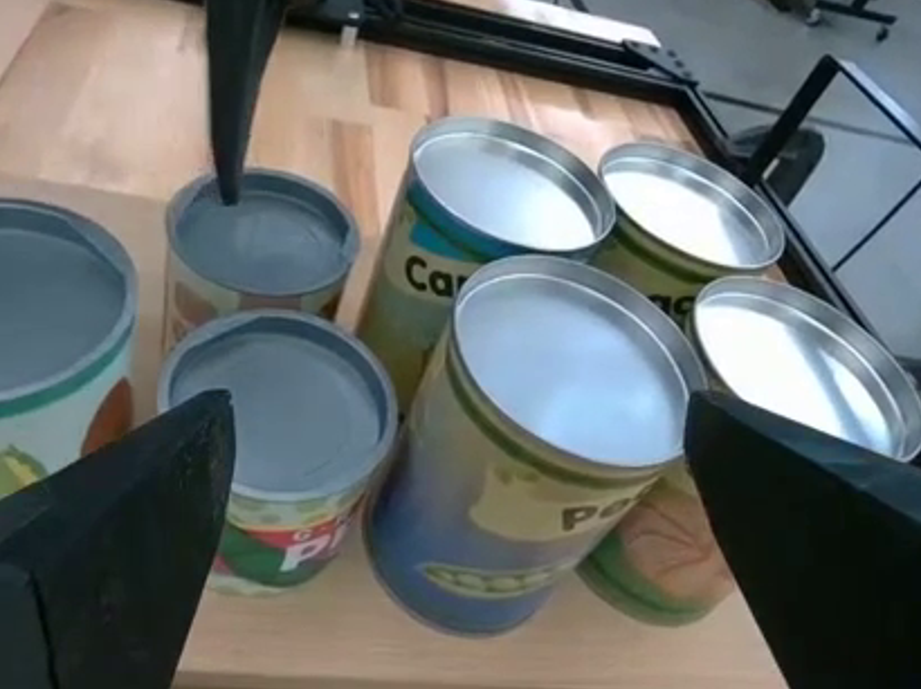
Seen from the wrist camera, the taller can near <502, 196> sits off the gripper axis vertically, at 4 mm up.
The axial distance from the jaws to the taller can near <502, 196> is 130 mm.
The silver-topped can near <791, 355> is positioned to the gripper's right.
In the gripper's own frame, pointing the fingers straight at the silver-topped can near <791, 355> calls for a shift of 101 mm right and 35 mm down.
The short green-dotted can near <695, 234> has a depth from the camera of 241 mm.
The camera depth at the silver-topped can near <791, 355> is 209 mm.
